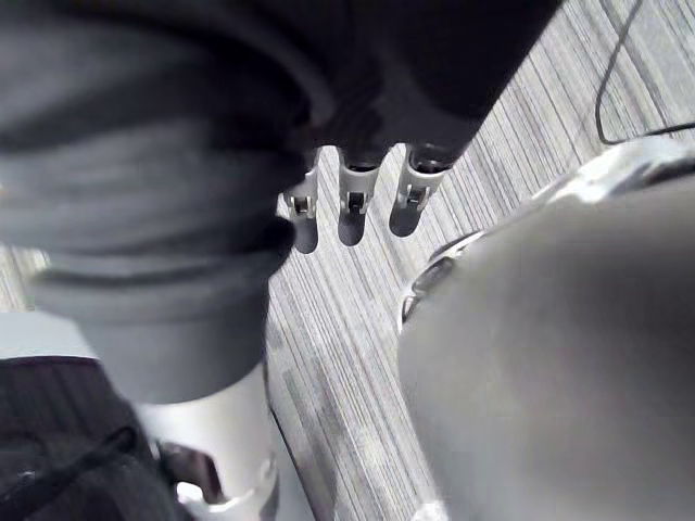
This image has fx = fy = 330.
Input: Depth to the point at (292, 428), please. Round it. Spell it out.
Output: seventy centimetres
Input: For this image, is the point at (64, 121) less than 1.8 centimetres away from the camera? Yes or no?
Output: no
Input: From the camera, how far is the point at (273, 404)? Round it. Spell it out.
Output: seventy-one centimetres
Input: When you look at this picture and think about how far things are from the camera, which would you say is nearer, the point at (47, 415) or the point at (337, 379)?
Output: the point at (47, 415)
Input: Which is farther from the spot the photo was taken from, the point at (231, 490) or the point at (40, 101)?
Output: the point at (231, 490)
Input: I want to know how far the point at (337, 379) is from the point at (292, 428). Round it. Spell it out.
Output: fifteen centimetres
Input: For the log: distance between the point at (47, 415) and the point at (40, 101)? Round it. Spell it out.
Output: forty-five centimetres
